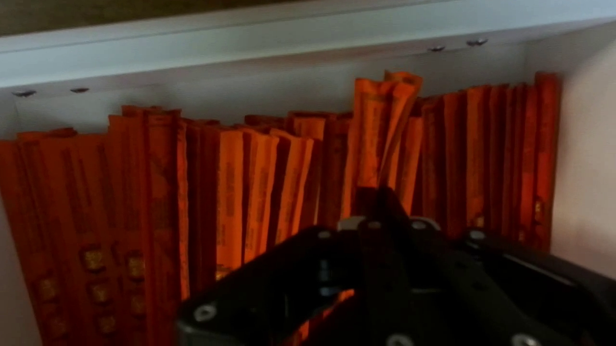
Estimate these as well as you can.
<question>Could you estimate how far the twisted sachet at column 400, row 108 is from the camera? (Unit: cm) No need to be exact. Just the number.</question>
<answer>15</answer>
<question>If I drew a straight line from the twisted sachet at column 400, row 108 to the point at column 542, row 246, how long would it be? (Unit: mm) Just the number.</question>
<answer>141</answer>
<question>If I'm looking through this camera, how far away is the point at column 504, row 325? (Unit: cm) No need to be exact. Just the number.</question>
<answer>7</answer>
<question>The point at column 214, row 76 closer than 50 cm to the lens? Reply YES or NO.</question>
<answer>YES</answer>
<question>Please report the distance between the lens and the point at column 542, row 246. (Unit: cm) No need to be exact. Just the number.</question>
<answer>21</answer>
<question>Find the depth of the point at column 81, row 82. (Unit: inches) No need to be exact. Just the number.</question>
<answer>6</answer>
